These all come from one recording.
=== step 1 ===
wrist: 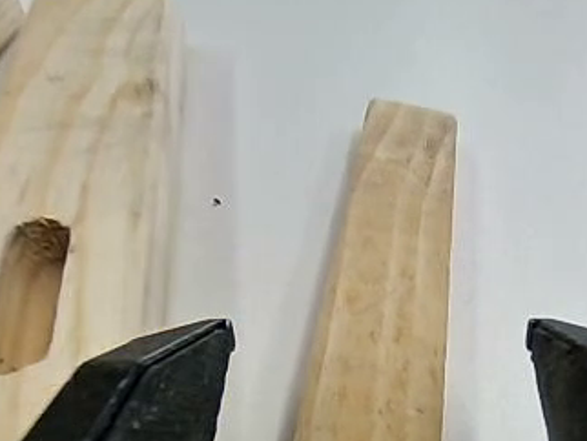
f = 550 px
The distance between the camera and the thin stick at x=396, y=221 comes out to 13 centimeters.
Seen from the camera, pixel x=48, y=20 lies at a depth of 16 centimeters.
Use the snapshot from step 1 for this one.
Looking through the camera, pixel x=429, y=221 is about 13 centimeters away.
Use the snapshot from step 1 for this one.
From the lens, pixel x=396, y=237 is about 12 centimeters away.
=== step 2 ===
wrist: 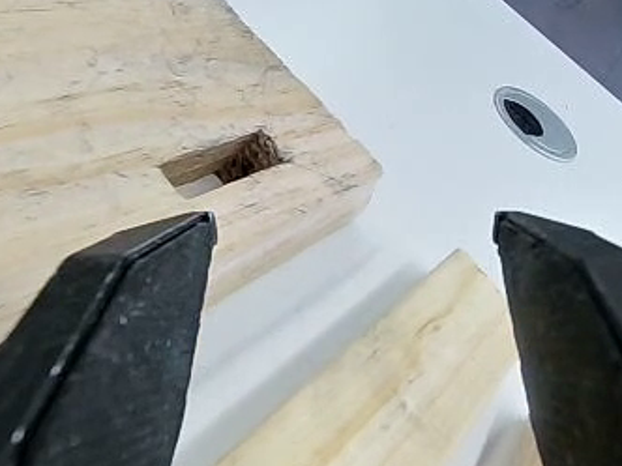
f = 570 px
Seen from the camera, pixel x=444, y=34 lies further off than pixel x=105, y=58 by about 17 centimeters.
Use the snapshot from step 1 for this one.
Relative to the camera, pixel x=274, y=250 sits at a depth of 14 centimeters.
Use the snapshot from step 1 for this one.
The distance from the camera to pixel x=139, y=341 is 9 centimeters.
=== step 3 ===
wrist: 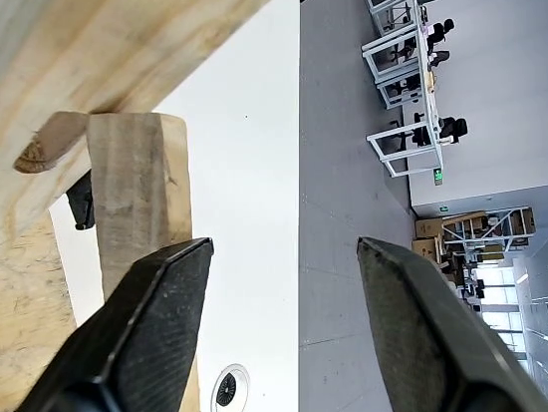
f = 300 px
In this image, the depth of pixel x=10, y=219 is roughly 14 centimeters.
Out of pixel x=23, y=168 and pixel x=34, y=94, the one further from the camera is pixel x=23, y=168.
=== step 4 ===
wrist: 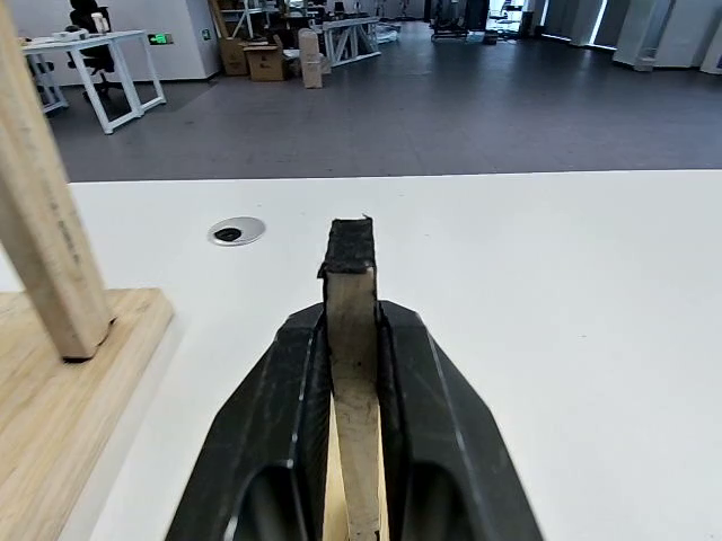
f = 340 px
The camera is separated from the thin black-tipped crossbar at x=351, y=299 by 8 centimeters.
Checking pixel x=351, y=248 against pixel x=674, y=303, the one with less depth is pixel x=351, y=248.
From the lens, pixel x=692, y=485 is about 16 centimeters away.
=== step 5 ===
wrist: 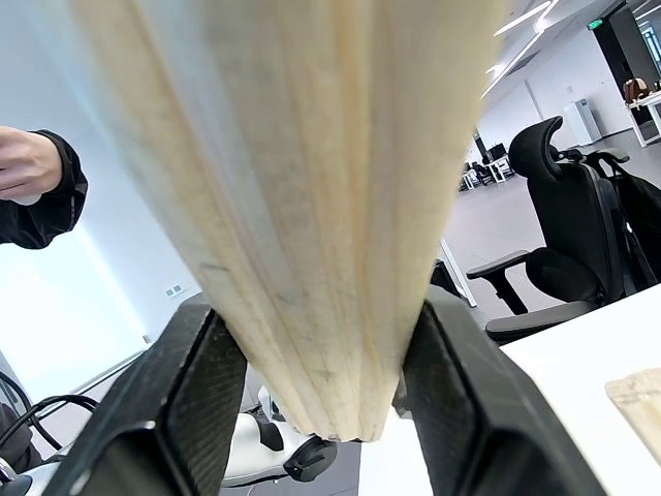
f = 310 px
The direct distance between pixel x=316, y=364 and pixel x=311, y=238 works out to 4 centimeters.
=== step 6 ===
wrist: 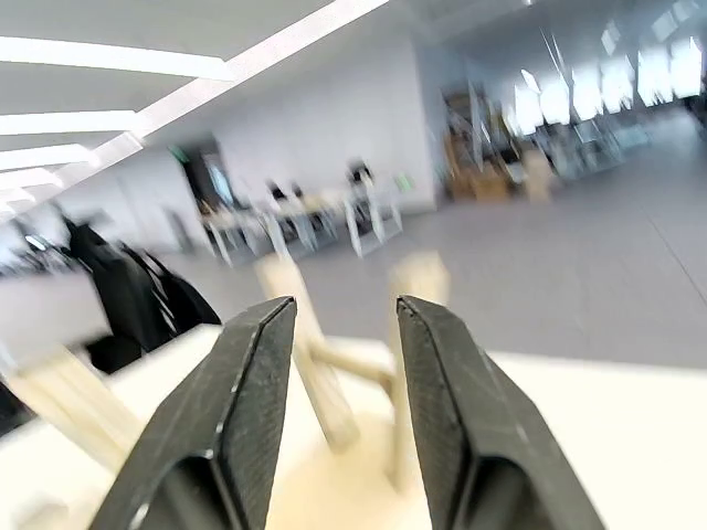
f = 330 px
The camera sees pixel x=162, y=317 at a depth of 101 centimeters.
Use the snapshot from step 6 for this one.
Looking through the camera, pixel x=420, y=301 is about 9 centimeters away.
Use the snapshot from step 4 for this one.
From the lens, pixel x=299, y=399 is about 6 centimeters away.
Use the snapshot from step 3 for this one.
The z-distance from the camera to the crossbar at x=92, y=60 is 7 centimeters.
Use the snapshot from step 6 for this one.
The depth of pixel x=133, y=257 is 100 centimeters.
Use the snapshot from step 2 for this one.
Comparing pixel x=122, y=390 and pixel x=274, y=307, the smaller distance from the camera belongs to pixel x=122, y=390.
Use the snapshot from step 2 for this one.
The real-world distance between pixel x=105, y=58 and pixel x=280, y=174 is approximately 6 centimeters.
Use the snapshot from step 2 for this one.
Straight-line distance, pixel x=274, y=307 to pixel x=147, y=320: 9 centimeters.
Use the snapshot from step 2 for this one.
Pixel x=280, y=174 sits 16 centimeters from the camera.
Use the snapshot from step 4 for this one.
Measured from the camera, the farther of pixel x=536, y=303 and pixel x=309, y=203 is pixel x=309, y=203.
